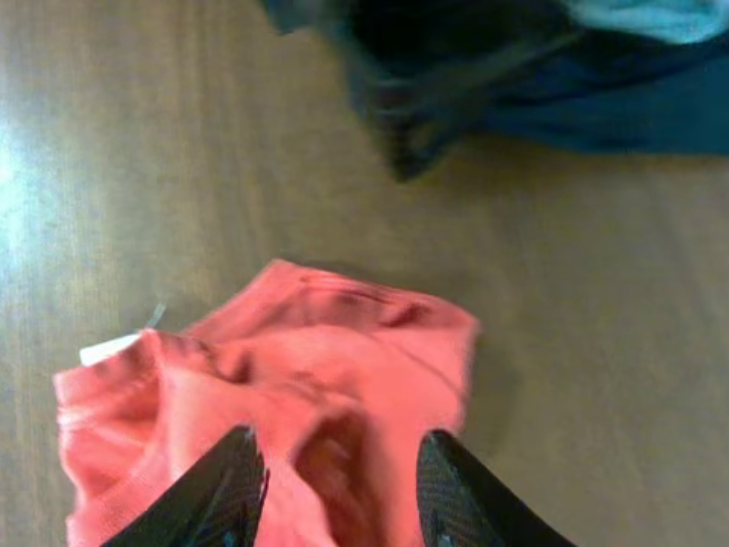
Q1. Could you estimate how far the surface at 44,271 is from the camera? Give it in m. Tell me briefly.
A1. Seen from the camera, the surface at 44,271 lies at a depth of 0.24 meters.

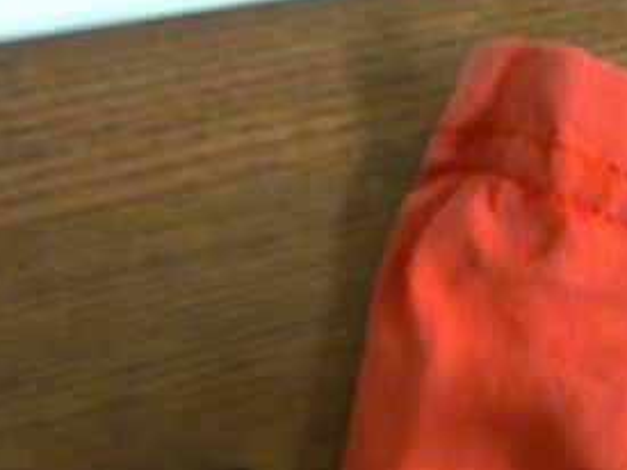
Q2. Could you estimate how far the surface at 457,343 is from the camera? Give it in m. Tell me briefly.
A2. Seen from the camera, the surface at 457,343 lies at a depth of 0.10 meters.

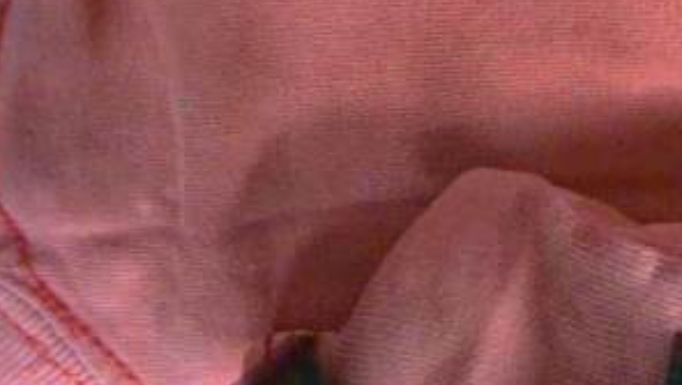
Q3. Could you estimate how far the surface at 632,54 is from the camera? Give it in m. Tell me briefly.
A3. Seen from the camera, the surface at 632,54 lies at a depth of 0.10 meters.

